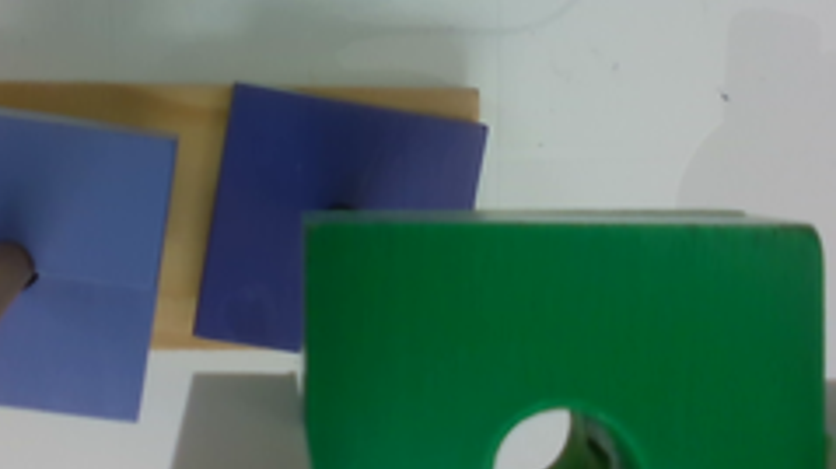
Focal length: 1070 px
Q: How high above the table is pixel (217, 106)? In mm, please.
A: It's 17 millimetres up.
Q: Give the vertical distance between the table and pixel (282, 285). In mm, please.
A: Its height is 32 millimetres.
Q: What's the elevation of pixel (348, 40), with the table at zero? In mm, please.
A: Its height is 0 millimetres.
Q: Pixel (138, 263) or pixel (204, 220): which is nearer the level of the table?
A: Pixel (204, 220) is lower.
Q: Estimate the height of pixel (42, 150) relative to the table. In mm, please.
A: Its height is 88 millimetres.
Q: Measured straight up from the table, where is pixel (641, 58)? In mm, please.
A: It's 0 millimetres up.
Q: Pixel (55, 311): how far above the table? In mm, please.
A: It's 80 millimetres up.
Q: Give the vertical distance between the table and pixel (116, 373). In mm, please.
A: It's 75 millimetres up.
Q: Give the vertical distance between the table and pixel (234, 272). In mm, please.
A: Its height is 31 millimetres.
